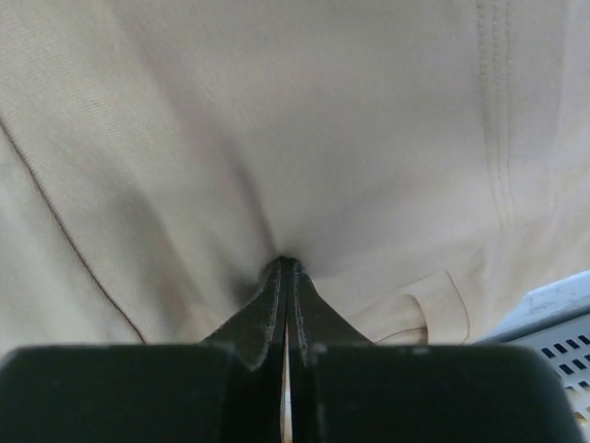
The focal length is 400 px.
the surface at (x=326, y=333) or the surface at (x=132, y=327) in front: surface at (x=326, y=333)
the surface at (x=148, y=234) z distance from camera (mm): 121
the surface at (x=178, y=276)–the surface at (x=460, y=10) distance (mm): 116
